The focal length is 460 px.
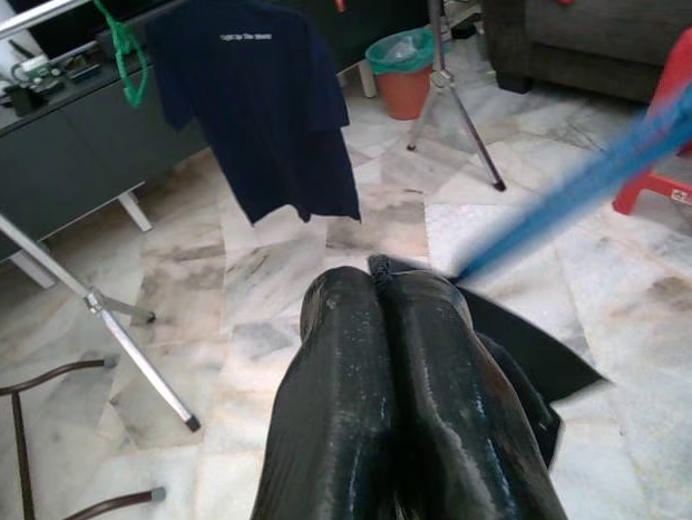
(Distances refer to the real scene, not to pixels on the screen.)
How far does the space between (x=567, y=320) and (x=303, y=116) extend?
2.456 feet

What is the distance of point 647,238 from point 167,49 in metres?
1.208

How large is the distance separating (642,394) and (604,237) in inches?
16.99

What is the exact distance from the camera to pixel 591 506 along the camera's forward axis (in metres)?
0.766

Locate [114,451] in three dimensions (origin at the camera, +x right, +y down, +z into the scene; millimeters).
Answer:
(-556, 459, 1085)

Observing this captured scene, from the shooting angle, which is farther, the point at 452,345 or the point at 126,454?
the point at 126,454

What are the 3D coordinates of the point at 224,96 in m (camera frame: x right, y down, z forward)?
(-0.275, -0.371, 1.019)

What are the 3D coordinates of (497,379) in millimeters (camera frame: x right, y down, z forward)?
(22, 17, 64)

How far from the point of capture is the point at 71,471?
1.073 meters

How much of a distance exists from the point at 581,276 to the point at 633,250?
153 mm

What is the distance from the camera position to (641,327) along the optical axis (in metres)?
0.955

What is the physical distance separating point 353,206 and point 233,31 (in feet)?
1.650

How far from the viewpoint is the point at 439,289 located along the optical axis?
80 mm

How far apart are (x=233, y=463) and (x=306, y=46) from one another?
883 millimetres

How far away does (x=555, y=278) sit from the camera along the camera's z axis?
109.0cm

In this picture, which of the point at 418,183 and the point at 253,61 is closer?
the point at 253,61

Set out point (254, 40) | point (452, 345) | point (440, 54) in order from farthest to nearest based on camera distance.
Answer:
point (440, 54), point (254, 40), point (452, 345)

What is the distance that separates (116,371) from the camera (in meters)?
1.264

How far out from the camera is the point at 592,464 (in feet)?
2.645

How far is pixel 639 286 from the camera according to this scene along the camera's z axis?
3.355 ft

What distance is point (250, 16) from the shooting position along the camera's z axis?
86.9 centimetres

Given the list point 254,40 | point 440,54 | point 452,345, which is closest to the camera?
point 452,345

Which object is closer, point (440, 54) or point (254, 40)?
point (254, 40)
